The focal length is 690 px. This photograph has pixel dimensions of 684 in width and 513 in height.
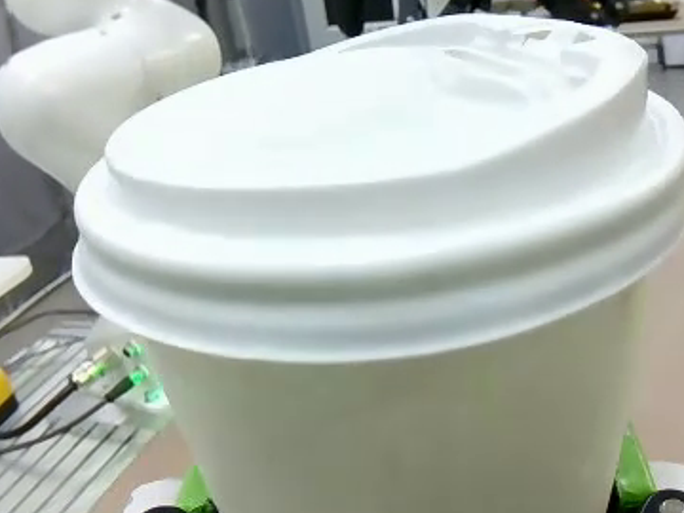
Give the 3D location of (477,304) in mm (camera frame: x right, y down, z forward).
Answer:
(13, 5, 66)

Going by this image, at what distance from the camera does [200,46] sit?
67.1 cm

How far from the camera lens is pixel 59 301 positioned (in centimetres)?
316.8

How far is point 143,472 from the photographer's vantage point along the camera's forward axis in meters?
0.40

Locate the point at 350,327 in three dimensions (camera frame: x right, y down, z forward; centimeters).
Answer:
(0.1, 0.7, 6.6)

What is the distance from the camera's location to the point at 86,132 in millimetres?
599

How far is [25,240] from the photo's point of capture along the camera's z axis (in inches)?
136.12

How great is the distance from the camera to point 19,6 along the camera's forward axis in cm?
59.1

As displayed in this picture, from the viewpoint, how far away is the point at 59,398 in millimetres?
675

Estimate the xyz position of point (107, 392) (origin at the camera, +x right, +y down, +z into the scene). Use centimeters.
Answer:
(-25.7, 14.8, 71.8)

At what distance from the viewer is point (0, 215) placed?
10.801ft

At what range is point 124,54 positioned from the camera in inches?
23.92

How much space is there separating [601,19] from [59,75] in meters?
0.45

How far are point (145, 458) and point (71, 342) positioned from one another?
1.843 ft

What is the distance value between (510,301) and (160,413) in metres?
0.69
